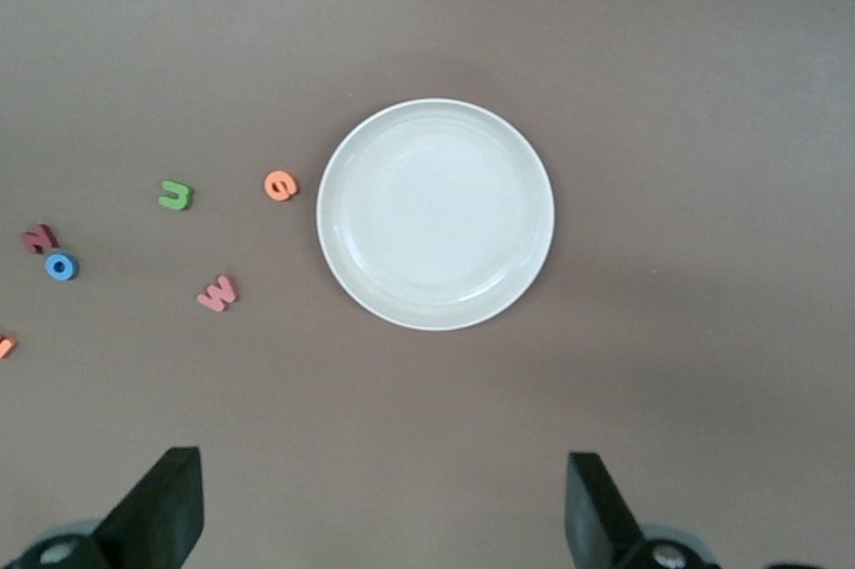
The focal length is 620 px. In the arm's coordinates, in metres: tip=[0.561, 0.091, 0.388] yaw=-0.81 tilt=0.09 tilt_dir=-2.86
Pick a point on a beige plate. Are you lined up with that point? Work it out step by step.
Beige plate: at (435, 213)
Spot straight below the gripper: (433, 220)
Offset right in the image ≈ 0.002 m
Offset up in the image ≈ 0.005 m
Image right, in the arm's axes = (cos(yaw), sin(yaw)) = (cos(-0.81), sin(-0.81)) = (0.689, -0.724)
Image up, in the arm's axes = (-sin(yaw), cos(yaw)) = (0.724, 0.689)
Move = offset right * image right + offset up * image up = 0.002 * (0.689, -0.724) + 0.005 * (0.724, 0.689) = (0.005, 0.002) m
Goal = tip + move = (0.561, 0.091) + (0.005, 0.002) = (0.566, 0.093) m
Distance to move = sqrt(0.005^2 + 0.002^2) = 0.005 m
Lined up (within 0.02 m)? 0.005 < 0.02, so yes
